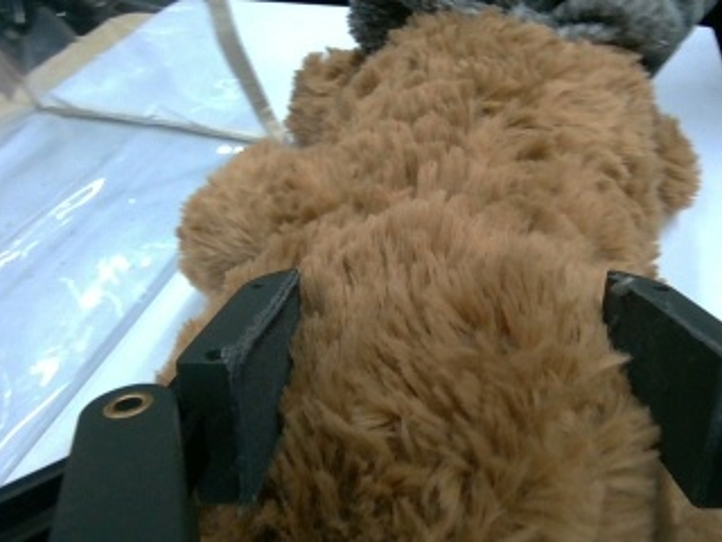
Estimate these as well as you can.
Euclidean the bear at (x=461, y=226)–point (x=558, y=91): 0.097 m
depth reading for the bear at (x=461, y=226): 0.105 m
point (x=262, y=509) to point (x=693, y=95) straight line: 0.379 m
